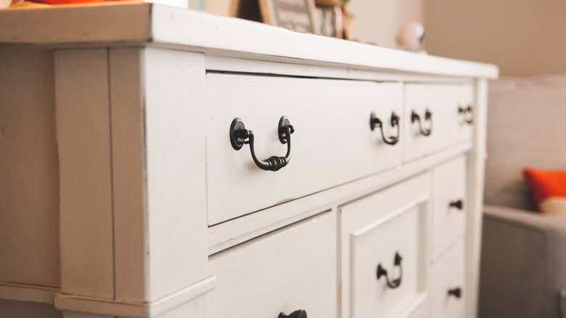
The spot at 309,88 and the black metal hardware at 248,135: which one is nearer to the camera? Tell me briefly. The black metal hardware at 248,135 is closest.
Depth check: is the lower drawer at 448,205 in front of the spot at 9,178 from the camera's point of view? No.
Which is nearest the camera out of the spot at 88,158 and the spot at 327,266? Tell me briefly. The spot at 88,158, it seems.
